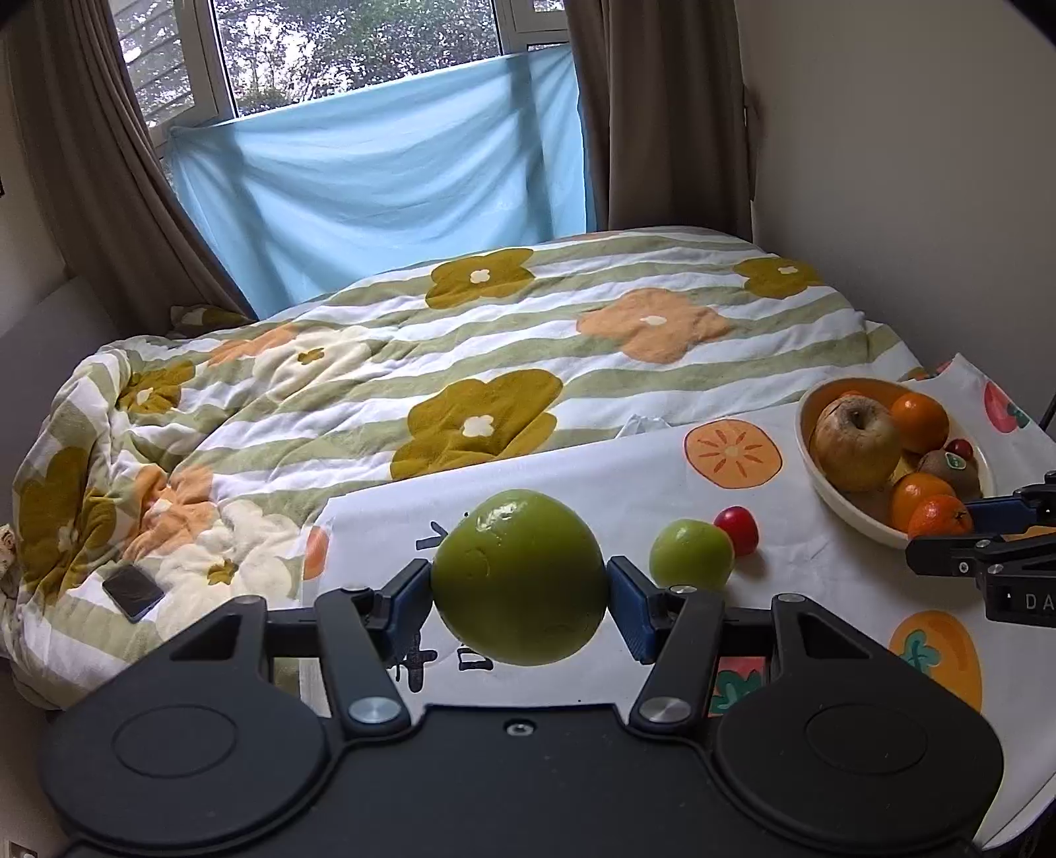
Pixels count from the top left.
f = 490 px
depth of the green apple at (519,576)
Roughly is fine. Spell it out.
thirteen centimetres
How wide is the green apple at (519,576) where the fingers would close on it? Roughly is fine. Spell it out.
five centimetres
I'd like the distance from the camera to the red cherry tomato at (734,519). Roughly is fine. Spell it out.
thirty-one centimetres
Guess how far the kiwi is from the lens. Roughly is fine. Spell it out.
twenty-nine centimetres
